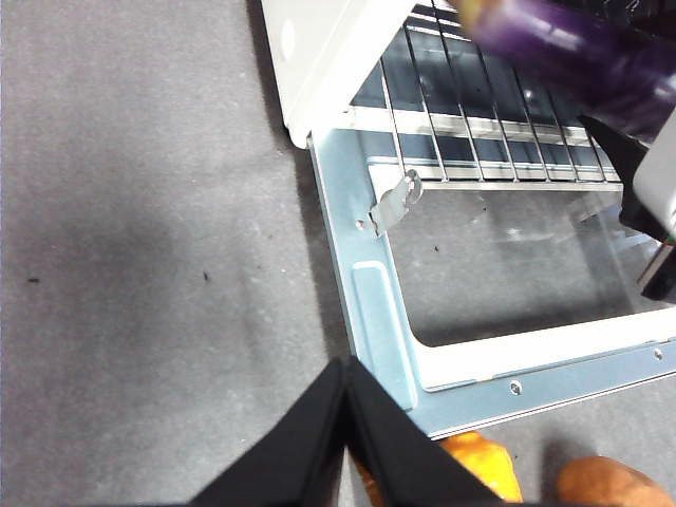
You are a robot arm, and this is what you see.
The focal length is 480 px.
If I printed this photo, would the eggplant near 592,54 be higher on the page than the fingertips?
Yes
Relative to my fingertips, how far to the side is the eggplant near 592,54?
0.121 meters right
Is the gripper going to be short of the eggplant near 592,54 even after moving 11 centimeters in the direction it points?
Yes
